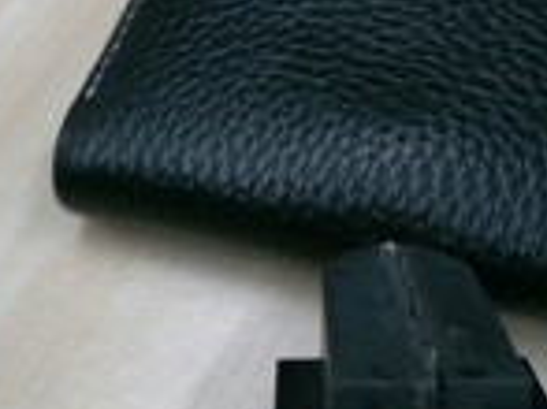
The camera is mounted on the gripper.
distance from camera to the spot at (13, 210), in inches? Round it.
5
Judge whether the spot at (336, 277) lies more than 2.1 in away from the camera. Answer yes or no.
yes
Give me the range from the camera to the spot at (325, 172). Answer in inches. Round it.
4
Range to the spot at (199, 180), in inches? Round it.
4
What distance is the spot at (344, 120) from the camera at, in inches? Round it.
4
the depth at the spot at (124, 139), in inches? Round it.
5
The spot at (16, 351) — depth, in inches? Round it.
5
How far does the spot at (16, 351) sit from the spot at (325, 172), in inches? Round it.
2
